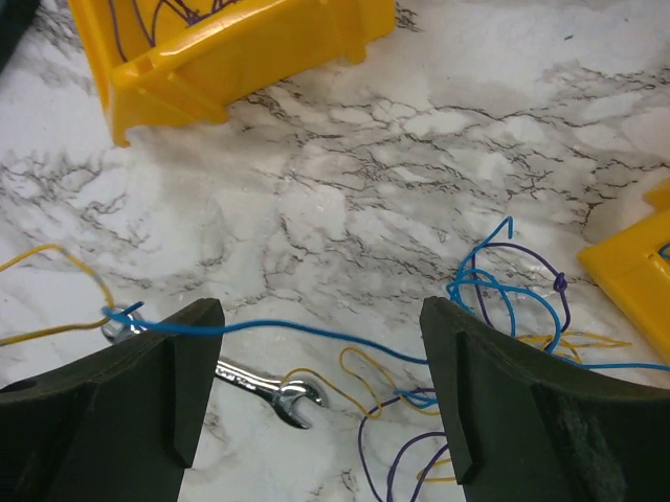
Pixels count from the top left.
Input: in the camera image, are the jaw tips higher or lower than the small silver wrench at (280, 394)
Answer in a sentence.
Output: In the camera image, the jaw tips appear higher than the small silver wrench at (280, 394).
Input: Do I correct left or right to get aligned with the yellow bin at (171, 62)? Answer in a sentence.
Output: To bring the tool in line with the yellow bin at (171, 62), nudge it left.
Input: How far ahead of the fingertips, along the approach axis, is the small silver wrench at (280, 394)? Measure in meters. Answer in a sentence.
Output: The axial distance from the jaws to the small silver wrench at (280, 394) is 0.011m.
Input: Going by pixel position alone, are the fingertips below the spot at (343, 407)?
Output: No.
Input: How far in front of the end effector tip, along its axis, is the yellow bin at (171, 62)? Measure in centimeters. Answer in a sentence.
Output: Along the tool axis, the yellow bin at (171, 62) sits beyond the tool tip by 9.4cm.
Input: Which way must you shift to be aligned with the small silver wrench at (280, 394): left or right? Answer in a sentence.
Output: To reach the small silver wrench at (280, 394), the hand has to go left.
